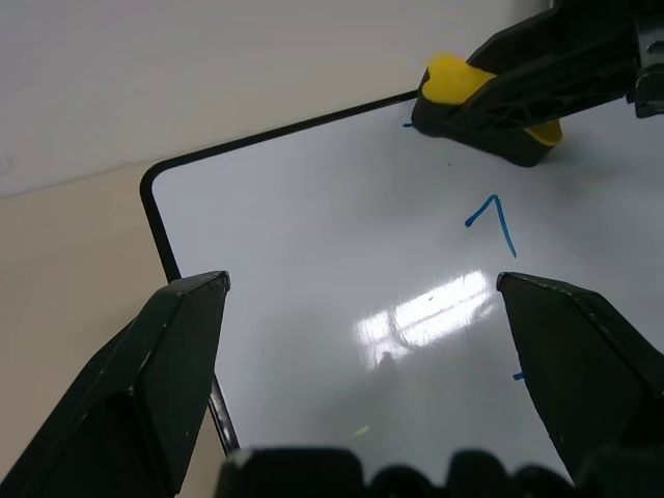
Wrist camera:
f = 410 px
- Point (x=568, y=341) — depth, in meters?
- Roughly 0.077 m
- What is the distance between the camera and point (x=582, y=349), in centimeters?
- Roughly 7.3 cm
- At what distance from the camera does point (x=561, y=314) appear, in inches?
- Roughly 3.1 in
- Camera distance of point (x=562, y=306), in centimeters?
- Roughly 7.9 cm
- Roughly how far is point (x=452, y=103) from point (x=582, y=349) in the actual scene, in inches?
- Roughly 5.4 in
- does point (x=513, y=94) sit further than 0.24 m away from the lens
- No
